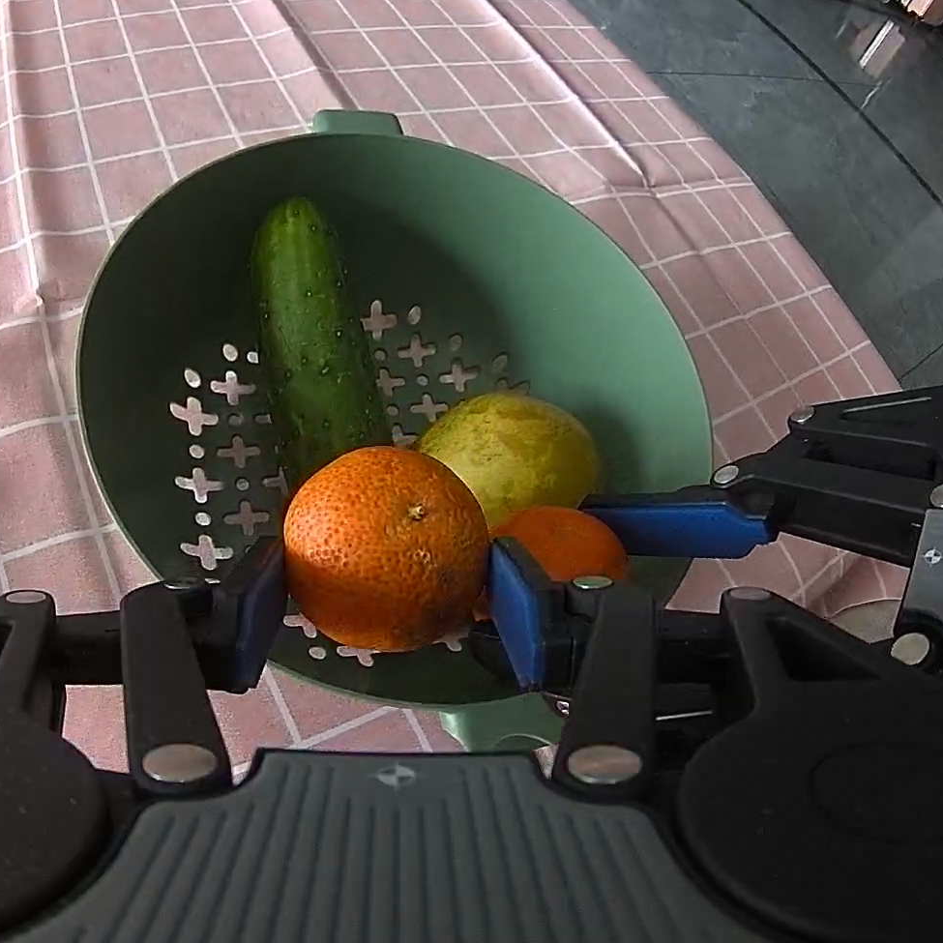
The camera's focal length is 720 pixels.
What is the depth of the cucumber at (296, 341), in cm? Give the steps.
Physical size ≈ 3.5 cm
Opposite edges: (261, 350), (363, 327)
Size in the image = √((363 - 261)² + (350 - 327)²) = 105 px
Depth = focal length × physical size / size in the image = 720 × 3.5 / 105 = 24.0 cm
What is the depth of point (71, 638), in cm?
8.9
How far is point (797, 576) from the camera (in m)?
0.29
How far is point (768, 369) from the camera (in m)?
0.36
